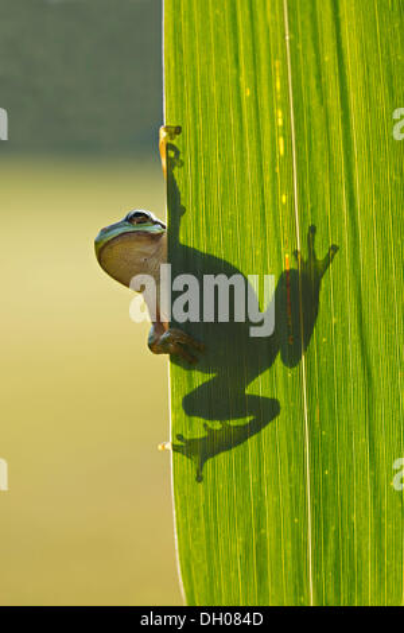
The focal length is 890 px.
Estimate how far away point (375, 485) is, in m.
0.154
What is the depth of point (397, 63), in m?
0.149
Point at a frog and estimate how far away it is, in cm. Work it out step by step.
Location: (214, 336)
Edges: (160, 128), (263, 427)
Size in pixels = √((263 - 160)² + (427 - 128)²) = 316 px
Physical size ≈ 5.6 cm
Depth = focal length · physical size / size in pixels = 890 · 5.6 / 316 = 15.8 cm
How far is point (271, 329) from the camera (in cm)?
15.6
